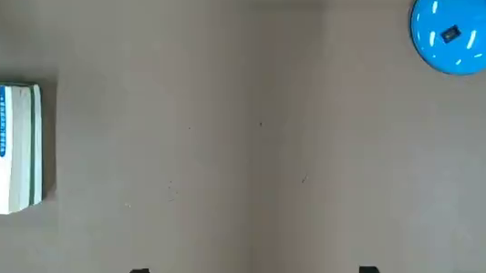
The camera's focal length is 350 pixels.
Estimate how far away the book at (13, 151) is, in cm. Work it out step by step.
True span ~ 17.0 cm
Opposite edges: (13, 84), (13, 212)
Apparent span = 212 - 84 = 128 px
Distance from the camera = focal length * true span / apparent span = 350 * 17.0 / 128 = 46.5 cm
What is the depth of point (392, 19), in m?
0.482
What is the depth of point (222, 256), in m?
0.518
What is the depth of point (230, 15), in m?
0.483
